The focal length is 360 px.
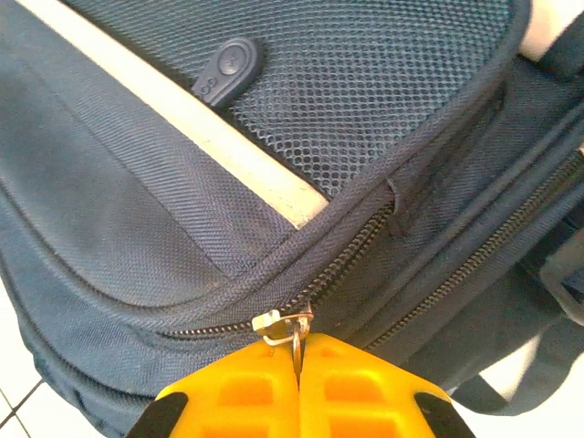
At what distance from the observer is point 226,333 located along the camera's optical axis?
0.087 metres

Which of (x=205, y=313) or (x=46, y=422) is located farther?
(x=46, y=422)

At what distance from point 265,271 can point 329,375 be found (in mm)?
25

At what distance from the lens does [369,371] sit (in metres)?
0.071

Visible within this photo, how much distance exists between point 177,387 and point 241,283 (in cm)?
2.5

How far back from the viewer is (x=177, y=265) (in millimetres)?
89

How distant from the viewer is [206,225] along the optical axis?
0.088 m

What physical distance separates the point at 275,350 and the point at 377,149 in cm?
5.0

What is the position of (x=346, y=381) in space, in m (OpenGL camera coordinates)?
(0.011, -0.031, -0.070)

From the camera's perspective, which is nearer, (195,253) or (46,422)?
(195,253)

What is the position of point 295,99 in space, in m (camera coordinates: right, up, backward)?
(0.001, 0.029, -0.086)

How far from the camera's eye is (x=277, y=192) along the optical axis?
0.271 feet

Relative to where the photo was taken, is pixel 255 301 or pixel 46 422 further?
pixel 46 422

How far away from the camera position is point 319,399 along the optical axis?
2.43 inches

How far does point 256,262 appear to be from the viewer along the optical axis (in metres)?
0.081

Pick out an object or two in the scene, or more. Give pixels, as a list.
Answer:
- student bag [101,220]

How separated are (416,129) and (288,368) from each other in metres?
0.058

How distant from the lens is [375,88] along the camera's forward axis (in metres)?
0.083
